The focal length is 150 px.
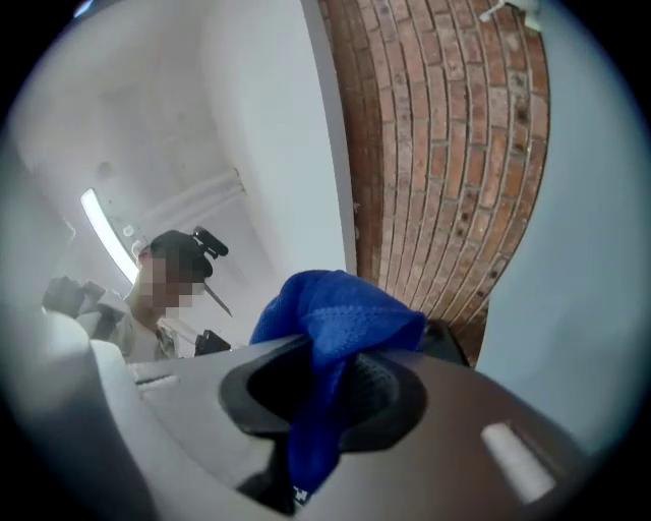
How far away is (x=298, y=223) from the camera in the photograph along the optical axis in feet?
3.21

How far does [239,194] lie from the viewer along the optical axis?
1440mm

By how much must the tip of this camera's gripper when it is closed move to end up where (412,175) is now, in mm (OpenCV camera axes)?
(309, -355, 363)

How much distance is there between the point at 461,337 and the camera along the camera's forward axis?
0.62 metres

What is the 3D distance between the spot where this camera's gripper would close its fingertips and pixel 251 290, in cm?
248.3

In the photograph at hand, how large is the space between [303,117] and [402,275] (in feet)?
2.80

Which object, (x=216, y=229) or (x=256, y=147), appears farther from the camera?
(x=216, y=229)

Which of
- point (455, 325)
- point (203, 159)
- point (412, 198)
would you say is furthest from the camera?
point (203, 159)

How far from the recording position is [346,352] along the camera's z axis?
3.21 inches

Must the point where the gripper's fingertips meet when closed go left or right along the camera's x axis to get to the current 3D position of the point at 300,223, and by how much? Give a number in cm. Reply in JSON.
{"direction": "left", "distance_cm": 16.6}

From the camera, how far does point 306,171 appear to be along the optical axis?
654 millimetres

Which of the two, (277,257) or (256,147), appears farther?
(277,257)

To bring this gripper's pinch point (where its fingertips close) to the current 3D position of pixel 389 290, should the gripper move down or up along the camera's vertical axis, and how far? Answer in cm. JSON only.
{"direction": "down", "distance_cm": 13.3}

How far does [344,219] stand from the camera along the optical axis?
70.5 cm

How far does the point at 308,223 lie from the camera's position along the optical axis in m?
0.89

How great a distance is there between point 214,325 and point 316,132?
8.841ft

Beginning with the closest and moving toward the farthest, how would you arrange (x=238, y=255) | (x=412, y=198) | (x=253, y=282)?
1. (x=412, y=198)
2. (x=238, y=255)
3. (x=253, y=282)

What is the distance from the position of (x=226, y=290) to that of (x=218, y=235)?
0.81 meters

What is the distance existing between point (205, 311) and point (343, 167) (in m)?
2.46

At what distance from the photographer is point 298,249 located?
4.011 feet

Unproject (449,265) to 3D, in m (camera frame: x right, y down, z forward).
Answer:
(0.493, 0.020, 0.533)

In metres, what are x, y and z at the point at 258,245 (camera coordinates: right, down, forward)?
(-0.974, -0.204, 2.067)

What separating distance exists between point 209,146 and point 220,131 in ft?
0.60

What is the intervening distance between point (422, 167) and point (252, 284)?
7.953 ft

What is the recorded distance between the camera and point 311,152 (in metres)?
0.56

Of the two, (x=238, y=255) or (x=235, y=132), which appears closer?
(x=235, y=132)

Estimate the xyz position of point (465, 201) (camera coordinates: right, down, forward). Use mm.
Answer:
(443, -187, 381)
